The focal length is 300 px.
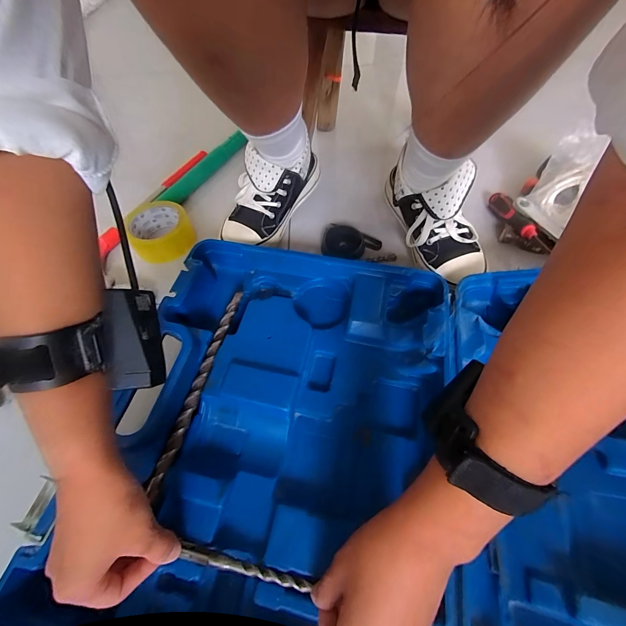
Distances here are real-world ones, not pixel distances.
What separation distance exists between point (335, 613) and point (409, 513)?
0.121 m

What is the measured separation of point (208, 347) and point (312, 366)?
0.445 feet

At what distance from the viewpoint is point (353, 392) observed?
0.361m

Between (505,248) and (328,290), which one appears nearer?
(328,290)

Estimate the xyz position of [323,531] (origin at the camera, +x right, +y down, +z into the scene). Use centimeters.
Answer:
(1.0, 20.9, 28.5)

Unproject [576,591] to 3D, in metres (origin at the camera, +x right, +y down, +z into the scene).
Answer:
(0.200, 0.212, 0.226)

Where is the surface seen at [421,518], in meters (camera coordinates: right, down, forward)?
(0.068, 0.128, 0.185)

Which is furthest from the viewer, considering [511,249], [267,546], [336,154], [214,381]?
[336,154]

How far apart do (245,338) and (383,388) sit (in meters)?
0.183

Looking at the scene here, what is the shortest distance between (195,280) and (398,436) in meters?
0.323

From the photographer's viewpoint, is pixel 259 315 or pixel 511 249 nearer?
pixel 259 315

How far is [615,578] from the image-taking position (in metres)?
0.221

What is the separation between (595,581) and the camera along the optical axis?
225 millimetres

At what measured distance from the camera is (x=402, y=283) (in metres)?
0.416

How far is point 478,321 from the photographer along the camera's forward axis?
1.168 ft

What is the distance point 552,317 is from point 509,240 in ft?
1.343

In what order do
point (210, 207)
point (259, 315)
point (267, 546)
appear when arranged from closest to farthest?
point (267, 546) < point (259, 315) < point (210, 207)

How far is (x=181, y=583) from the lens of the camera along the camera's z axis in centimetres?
26.8

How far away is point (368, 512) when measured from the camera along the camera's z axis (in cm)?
29.3

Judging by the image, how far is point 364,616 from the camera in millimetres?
190

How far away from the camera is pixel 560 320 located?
0.471 feet

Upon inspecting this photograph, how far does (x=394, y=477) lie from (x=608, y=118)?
31.4 centimetres
